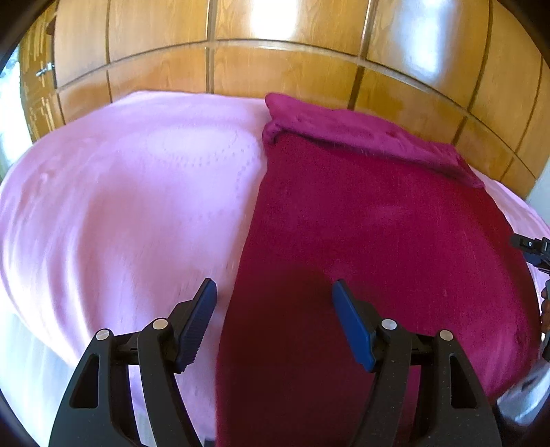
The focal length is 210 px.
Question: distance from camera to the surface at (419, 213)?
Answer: Approx. 6.6 in

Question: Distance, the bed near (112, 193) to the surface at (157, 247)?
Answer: Approx. 3.9 in

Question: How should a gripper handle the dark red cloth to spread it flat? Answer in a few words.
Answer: Pinch an edge and pull gently.

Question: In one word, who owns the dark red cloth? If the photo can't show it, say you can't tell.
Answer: Unknown; the photo can't tell.

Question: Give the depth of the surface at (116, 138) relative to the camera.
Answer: Approx. 9.6 in

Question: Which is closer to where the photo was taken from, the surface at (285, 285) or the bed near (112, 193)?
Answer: The surface at (285, 285)

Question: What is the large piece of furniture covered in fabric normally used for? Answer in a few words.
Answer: Sleeping or resting on.

